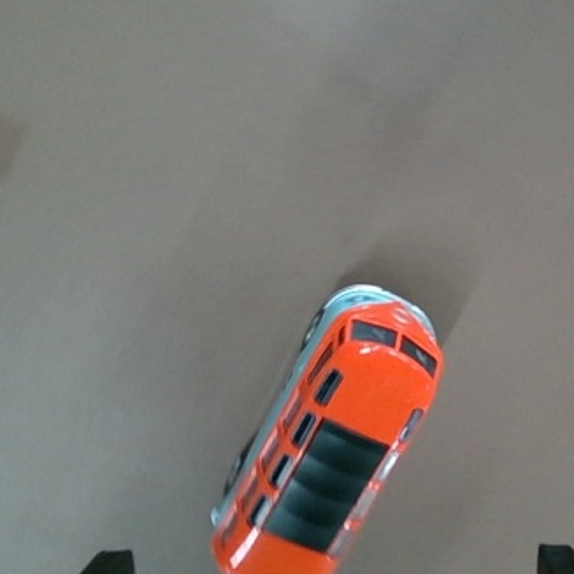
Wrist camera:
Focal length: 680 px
If the hand keeps moving straight where it points, how far until the fingertips are level with the bus at pixel (330, 446), in millimeters? -> 78
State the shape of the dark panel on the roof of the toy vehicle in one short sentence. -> The dark roof panel is rectangular.
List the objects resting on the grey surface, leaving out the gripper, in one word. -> Bus
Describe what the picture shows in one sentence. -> A toy bus with an orange top and light blue lower body sits on a plain grey surface, with dark gripper tips at the bottom corners.
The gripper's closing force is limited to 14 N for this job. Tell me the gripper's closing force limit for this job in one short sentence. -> The closing force limit is 14 N.
Say the move that gets the fingers lined up with the bus at pixel (330, 446). Give it in millimeters. Use signs: + is right and up. -> (-8, +5)
